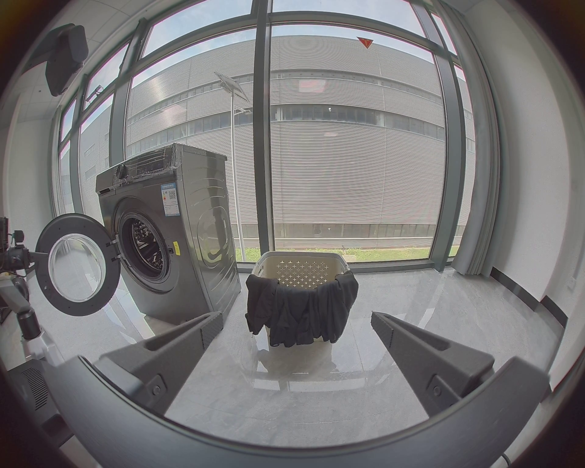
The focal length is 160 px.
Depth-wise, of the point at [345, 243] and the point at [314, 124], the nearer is the point at [314, 124].
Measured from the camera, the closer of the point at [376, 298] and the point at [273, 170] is the point at [376, 298].
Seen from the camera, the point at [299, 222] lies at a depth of 44.8in.
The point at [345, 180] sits 40.1in from the camera.
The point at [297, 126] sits 35.7in from the camera.
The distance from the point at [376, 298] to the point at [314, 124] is 46.4in.
